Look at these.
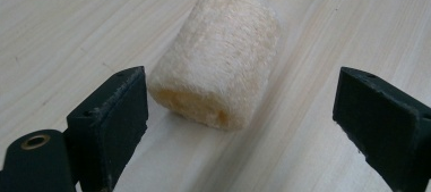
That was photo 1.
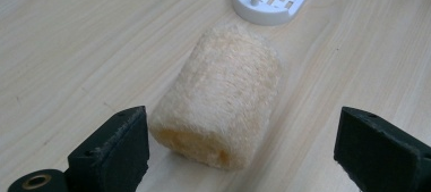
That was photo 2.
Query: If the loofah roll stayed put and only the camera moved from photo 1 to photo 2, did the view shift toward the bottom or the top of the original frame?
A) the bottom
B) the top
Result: B)
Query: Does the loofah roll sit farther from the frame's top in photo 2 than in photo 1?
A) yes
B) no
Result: A)
